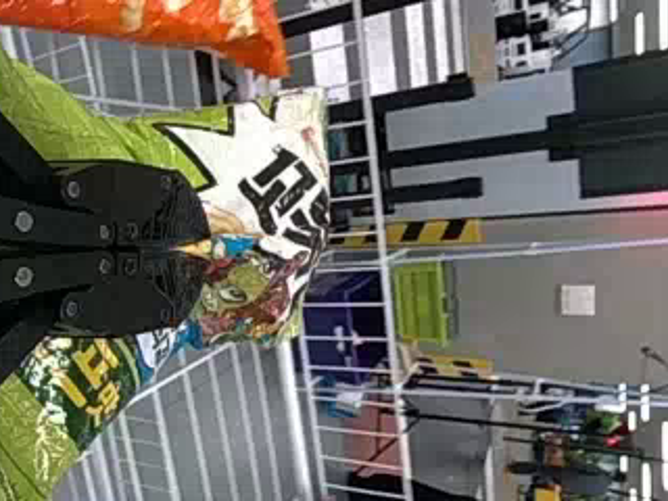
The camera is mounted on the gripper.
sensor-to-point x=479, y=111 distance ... 1.77 meters
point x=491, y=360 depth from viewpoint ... 1.96 meters
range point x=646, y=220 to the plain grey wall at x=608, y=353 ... 0.55 meters
